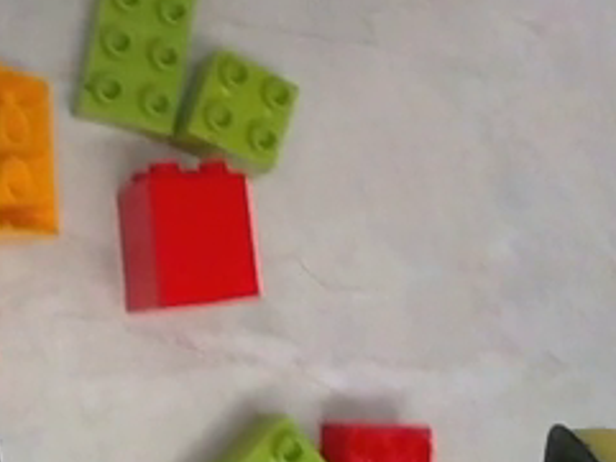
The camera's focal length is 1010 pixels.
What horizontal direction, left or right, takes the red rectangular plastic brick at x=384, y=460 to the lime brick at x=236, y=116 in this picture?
left

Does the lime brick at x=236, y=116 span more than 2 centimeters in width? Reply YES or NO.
YES

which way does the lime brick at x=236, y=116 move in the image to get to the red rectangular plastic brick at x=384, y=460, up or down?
down

